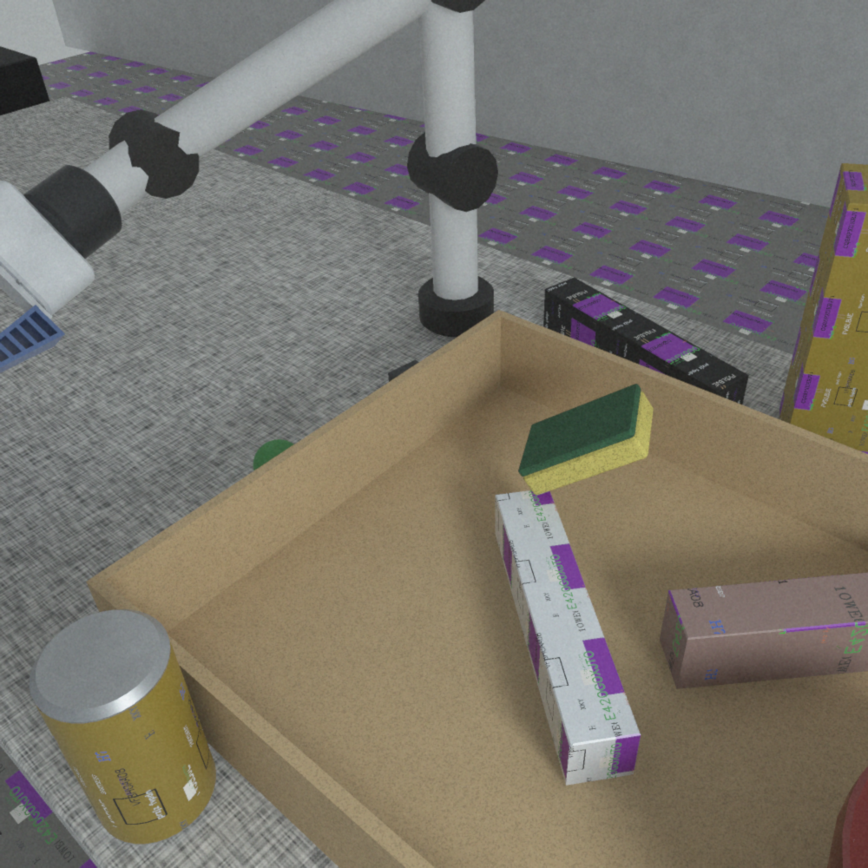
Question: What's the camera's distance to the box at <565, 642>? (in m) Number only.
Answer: 0.510

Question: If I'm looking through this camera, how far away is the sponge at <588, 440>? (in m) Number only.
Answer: 0.577

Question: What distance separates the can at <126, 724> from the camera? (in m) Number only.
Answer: 0.406

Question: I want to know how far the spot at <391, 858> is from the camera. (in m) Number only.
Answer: 0.387

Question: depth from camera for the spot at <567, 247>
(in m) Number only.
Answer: 2.607

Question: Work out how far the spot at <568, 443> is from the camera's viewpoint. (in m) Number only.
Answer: 0.589

